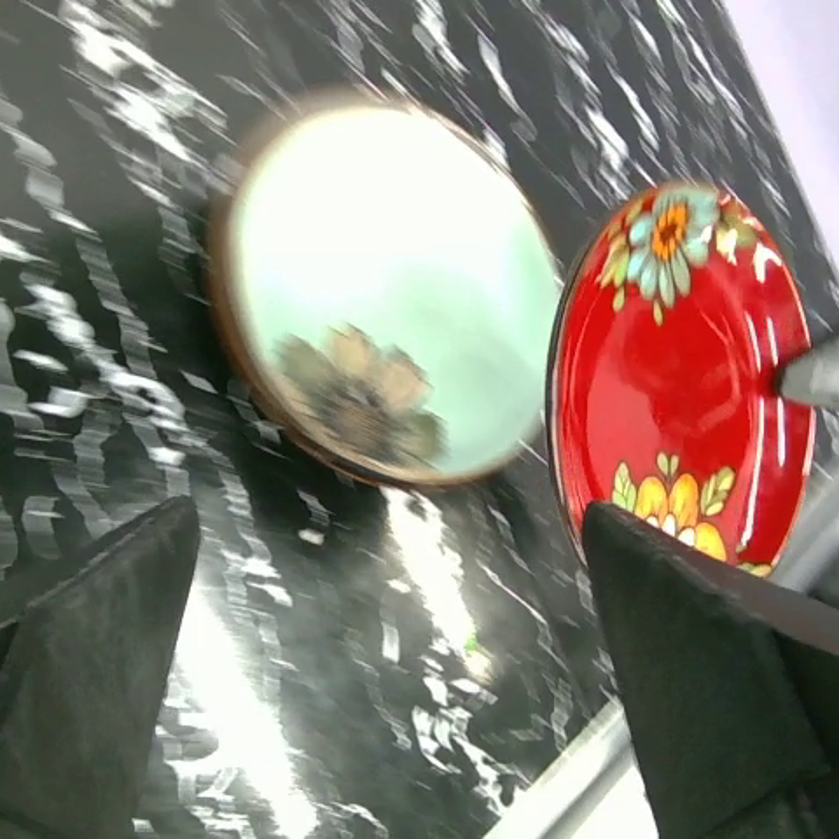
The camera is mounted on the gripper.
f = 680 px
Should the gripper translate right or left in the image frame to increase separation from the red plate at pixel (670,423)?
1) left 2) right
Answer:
1
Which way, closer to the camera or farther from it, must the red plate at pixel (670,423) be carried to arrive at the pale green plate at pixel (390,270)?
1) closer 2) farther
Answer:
2
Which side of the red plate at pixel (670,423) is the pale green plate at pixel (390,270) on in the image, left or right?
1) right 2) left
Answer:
2
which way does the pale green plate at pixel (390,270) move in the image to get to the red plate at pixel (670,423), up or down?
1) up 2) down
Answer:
2
